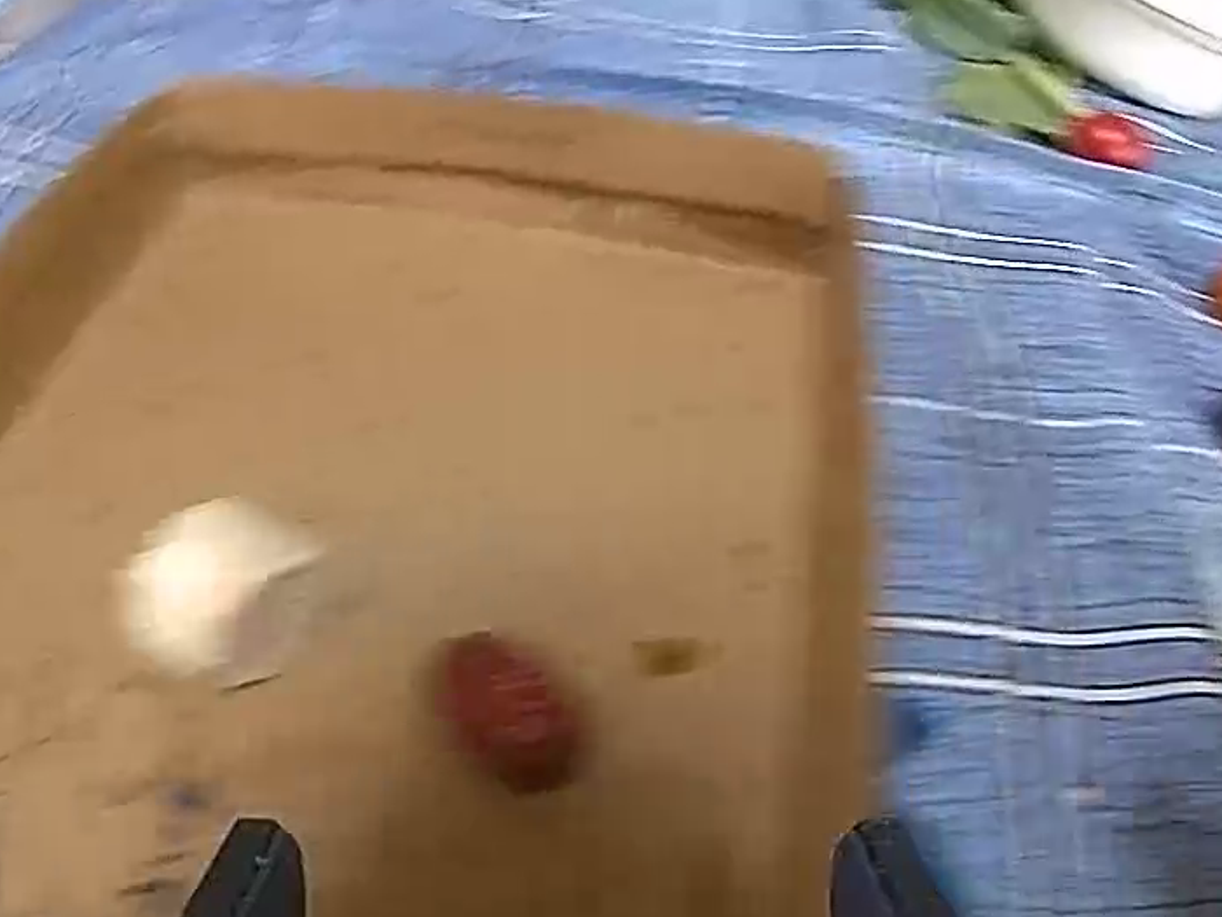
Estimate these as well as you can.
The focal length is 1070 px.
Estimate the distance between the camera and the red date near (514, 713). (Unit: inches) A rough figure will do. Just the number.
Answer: 7
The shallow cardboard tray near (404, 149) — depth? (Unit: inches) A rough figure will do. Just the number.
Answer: 11
